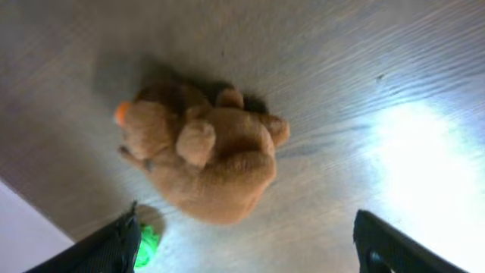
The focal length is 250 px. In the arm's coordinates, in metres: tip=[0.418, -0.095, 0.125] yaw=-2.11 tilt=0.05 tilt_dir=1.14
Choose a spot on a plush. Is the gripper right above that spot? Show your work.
Plush: at (204, 158)
Going straight down, the gripper lands at: (245, 144)
Gap right in the picture ≈ -0.025 m
Gap up in the picture ≈ -0.005 m
Picture right, in the arm's axes = (cos(yaw), sin(yaw)) = (cos(-2.11), sin(-2.11)) = (-0.513, -0.858)
Picture up, in the arm's axes = (-sin(yaw), cos(yaw)) = (0.858, -0.513)
Move = gap right × picture right + gap up × picture up = -0.025 × (-0.513, -0.858) + (-0.005) × (0.858, -0.513) = (0.009, 0.024) m
Goal = tip + move = (0.418, -0.095) + (0.009, 0.024) = (0.427, -0.071) m
Length of the move = √(0.009² + 0.024²) = 0.026 m
Lined up (within 0.02 m)? 0.026 ≥ 0.02, so no
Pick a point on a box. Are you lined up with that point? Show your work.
Box: at (22, 227)
Going straight down, the gripper lands at: (245, 144)
Gap right in the picture ≈ -0.267 m
Gap up in the picture ≈ -0.152 m
Picture right, in the arm's axes = (cos(yaw), sin(yaw)) = (cos(-2.11), sin(-2.11)) = (-0.513, -0.858)
Picture up, in the arm's axes = (-sin(yaw), cos(yaw)) = (0.858, -0.513)
Move = gap right × picture right + gap up × picture up = -0.267 × (-0.513, -0.858) + (-0.152) × (0.858, -0.513) = (0.007, 0.307) m
Goal = tip + move = (0.418, -0.095) + (0.007, 0.307) = (0.425, 0.212) m
Length of the move = √(0.007² + 0.307²) = 0.307 m
Lined up (within 0.02 m)? 0.307 ≥ 0.02, so no
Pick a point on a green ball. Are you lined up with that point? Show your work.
Green ball: at (148, 244)
Going straight down, the gripper lands at: (245, 144)
Gap right in the picture ≈ -0.105 m
Gap up in the picture ≈ -0.149 m
Picture right, in the arm's axes = (cos(yaw), sin(yaw)) = (cos(-2.11), sin(-2.11)) = (-0.513, -0.858)
Picture up, in the arm's axes = (-sin(yaw), cos(yaw)) = (0.858, -0.513)
Move = gap right × picture right + gap up × picture up = -0.105 × (-0.513, -0.858) + (-0.149) × (0.858, -0.513) = (-0.074, 0.167) m
Goal = tip + move = (0.418, -0.095) + (-0.074, 0.167) = (0.344, 0.072) m
Length of the move = √((-0.074)² + 0.167²) = 0.183 m
Lined up (within 0.02 m)? 0.183 ≥ 0.02, so no
